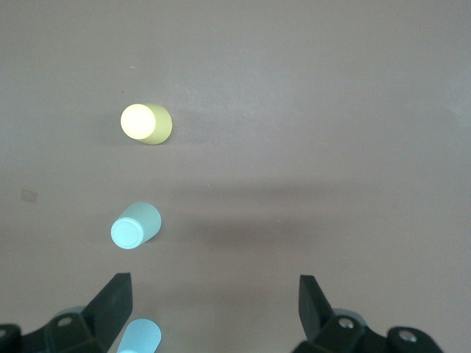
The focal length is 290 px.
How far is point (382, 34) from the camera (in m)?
0.519
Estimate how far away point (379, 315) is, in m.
0.590
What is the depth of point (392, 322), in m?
0.592
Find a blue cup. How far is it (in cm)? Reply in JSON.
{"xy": [140, 222], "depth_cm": 48.5}
